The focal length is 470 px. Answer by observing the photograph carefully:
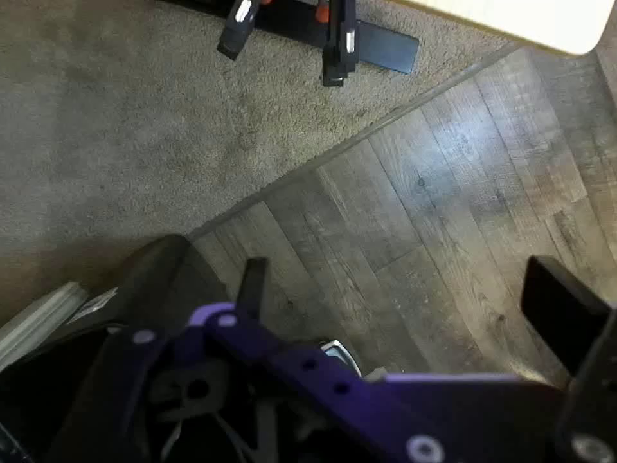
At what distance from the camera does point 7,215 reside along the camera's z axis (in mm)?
1145

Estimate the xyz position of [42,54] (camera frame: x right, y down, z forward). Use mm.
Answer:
(-604, -403, 1078)

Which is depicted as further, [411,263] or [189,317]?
[411,263]

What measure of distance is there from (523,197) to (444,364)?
1.739 ft

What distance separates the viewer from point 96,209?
1165mm

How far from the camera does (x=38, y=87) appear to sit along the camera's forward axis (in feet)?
3.588

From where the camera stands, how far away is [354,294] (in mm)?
1302

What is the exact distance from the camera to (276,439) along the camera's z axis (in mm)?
100

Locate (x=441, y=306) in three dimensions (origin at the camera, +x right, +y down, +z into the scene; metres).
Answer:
(0.380, 0.214, 1.340)

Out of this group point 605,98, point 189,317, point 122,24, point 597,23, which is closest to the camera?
point 597,23

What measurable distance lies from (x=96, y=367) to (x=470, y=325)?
1389 mm

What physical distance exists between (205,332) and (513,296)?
1399 mm

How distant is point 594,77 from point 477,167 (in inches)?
14.88

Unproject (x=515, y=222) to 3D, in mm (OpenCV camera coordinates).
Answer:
(575, -26, 1306)

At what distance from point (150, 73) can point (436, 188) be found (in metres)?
0.772

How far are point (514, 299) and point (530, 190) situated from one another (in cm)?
31.7

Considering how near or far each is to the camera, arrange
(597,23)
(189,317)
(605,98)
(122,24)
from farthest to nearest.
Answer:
(605,98)
(122,24)
(189,317)
(597,23)

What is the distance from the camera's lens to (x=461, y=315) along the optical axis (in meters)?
1.353

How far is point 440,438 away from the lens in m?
0.071

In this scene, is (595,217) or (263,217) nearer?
(263,217)

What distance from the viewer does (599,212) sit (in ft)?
4.347

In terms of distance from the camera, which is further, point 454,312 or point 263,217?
point 454,312

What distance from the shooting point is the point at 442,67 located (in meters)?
1.185
